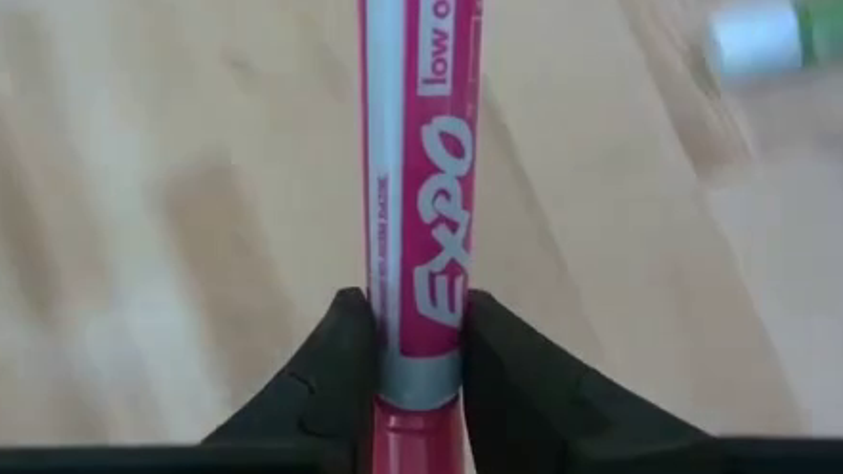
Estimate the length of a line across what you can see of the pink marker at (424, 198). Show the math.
Actual size ≈ 1.6 cm
Endpoints: (366, 198), (473, 198)
Size in the image = 473 - 366 = 107 px
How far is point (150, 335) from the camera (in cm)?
22.9
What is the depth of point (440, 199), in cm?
8.7
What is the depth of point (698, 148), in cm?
16.3
